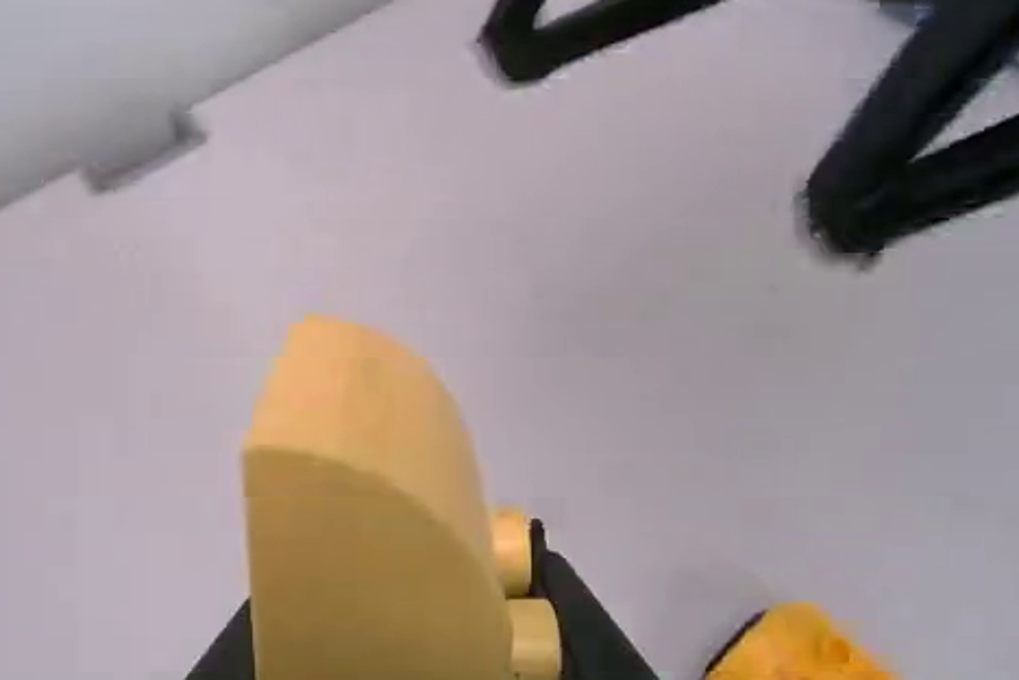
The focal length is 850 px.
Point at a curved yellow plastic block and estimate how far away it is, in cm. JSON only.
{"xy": [379, 609], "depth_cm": 6.1}
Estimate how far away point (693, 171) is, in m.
0.407
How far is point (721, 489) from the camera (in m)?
0.303
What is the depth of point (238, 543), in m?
0.305
